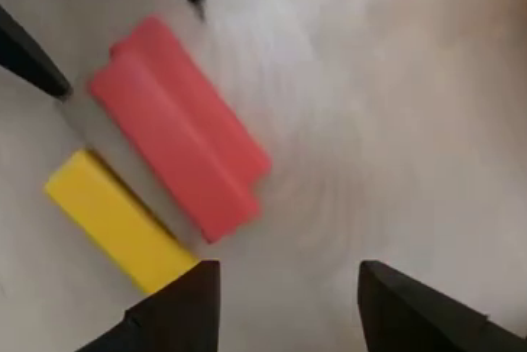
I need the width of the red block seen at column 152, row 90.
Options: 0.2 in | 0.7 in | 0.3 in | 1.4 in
1.4 in

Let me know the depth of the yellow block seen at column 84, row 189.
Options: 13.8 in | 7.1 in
7.1 in

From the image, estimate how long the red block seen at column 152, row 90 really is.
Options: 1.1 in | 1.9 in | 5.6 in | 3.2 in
3.2 in

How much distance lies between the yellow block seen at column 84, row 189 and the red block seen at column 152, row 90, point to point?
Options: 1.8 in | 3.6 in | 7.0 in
1.8 in

